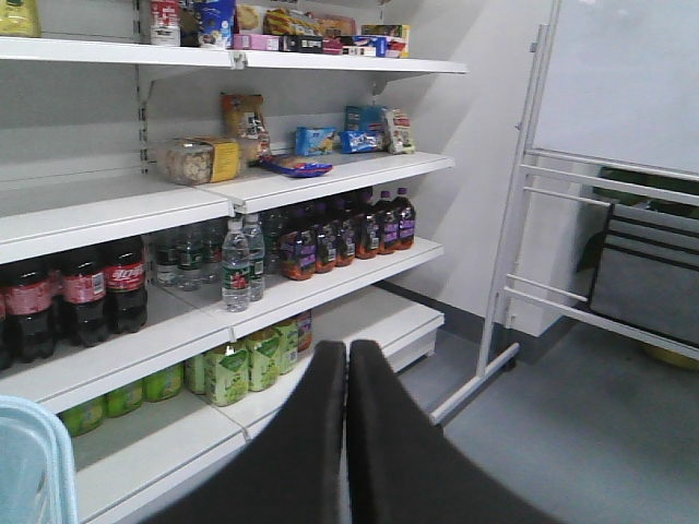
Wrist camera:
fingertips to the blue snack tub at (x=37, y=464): 0.322 meters
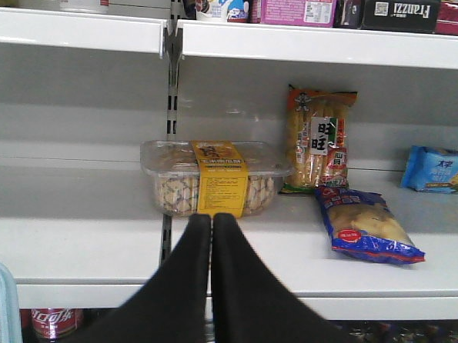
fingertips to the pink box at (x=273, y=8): 0.370 meters
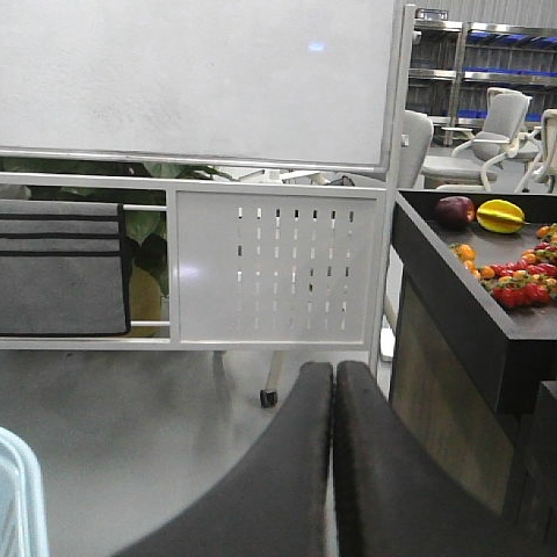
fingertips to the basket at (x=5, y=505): 0.261 meters
